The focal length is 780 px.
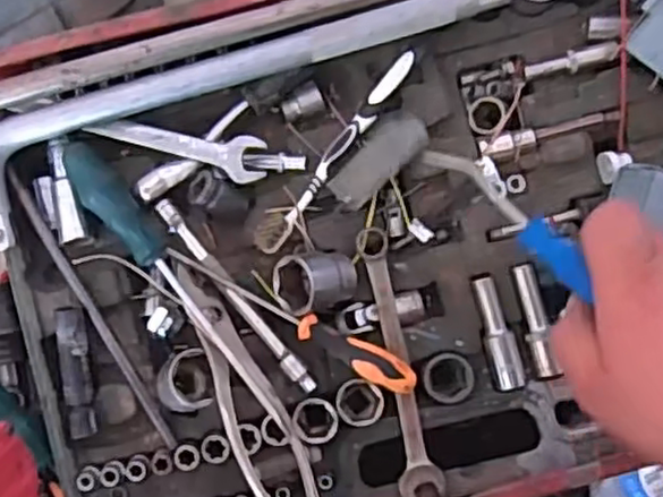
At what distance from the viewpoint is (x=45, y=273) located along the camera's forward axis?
552 millimetres

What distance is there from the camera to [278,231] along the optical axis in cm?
54.4

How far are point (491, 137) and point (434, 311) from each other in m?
0.127

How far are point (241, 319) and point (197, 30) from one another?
0.199 m

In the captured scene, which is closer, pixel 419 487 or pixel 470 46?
pixel 419 487

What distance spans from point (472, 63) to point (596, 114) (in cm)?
9.4

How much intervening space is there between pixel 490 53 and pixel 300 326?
0.800ft

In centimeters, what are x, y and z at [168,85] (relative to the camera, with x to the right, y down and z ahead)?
(-11.1, -10.9, 52.3)

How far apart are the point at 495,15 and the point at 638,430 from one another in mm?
321

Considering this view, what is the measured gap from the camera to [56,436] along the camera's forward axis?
0.532 metres

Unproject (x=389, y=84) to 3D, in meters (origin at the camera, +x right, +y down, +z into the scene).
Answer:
(0.037, -0.112, 0.551)

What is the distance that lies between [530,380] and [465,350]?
0.048 m

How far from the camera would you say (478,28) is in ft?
1.895

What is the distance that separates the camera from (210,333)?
0.519 metres

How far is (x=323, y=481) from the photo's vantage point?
0.532m

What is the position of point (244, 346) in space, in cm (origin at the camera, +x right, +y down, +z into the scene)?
(-6.2, 6.8, 53.7)

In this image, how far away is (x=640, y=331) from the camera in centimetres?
38.7

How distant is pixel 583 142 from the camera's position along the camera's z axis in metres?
0.562

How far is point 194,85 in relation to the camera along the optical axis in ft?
1.721
